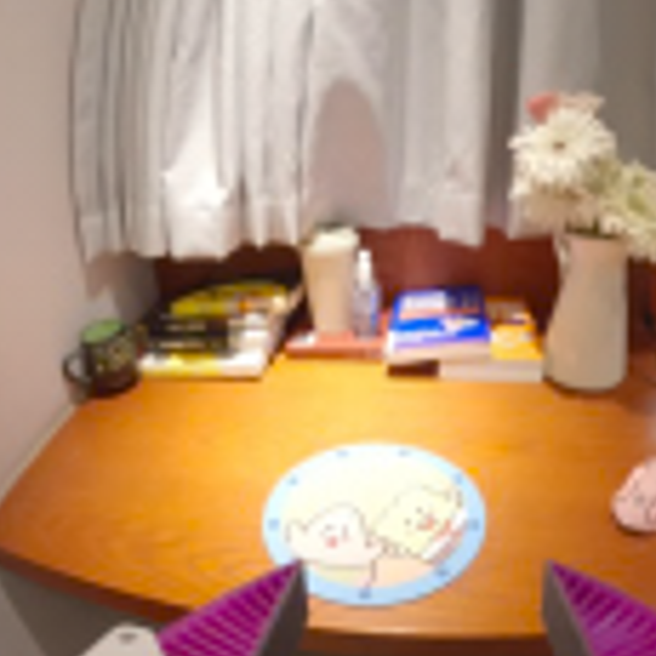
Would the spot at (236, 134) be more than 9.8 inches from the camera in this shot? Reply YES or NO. YES
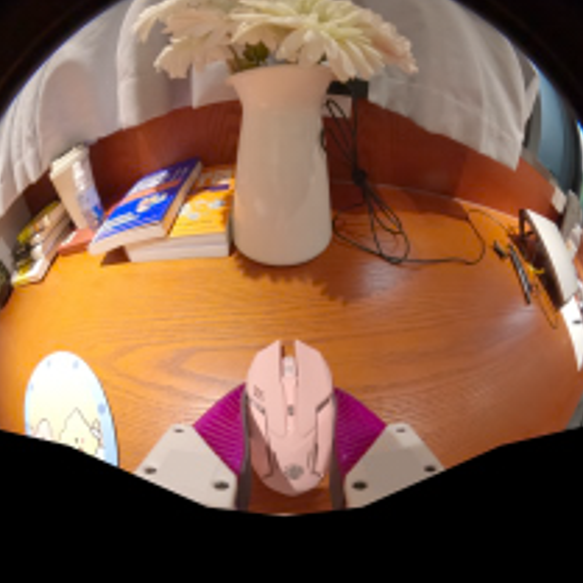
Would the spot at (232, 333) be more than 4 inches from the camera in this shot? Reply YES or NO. YES
